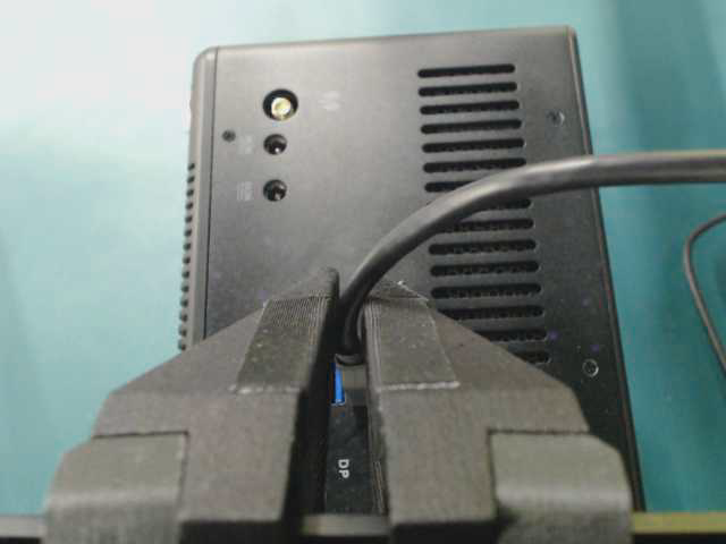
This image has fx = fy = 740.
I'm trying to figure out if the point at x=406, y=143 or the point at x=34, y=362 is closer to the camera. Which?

The point at x=406, y=143

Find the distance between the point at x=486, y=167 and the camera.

Approx. 211 mm

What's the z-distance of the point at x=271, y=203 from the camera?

Approx. 207 mm

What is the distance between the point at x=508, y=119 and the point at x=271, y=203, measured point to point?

Approx. 72 mm

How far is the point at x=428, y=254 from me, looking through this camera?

Approx. 200 mm

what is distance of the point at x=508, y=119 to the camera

Approx. 213 mm

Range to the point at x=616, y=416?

Approx. 189 mm

